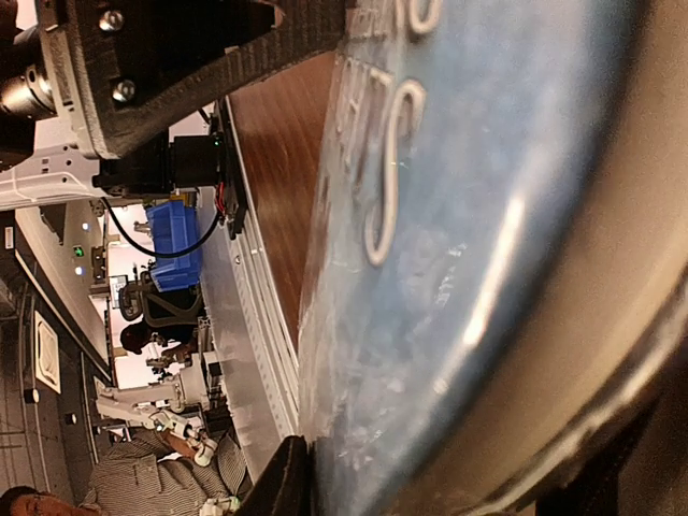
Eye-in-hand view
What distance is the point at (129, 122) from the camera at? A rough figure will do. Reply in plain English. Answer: The distance from the camera to the point at (129, 122) is 0.08 m.
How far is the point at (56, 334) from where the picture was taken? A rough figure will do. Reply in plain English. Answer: In camera coordinates, the point at (56, 334) has a depth of 4.00 m.
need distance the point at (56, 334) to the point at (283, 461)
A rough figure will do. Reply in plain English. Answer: A string stretched from the point at (56, 334) to the point at (283, 461) would measure 5.86 m.
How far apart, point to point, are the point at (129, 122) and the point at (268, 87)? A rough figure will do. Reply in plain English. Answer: The estimated distance from the point at (268, 87) to the point at (129, 122) is 0.21 m.
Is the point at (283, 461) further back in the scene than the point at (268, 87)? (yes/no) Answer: No.
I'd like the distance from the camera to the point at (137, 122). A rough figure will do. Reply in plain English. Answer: The point at (137, 122) has a depth from the camera of 0.09 m.
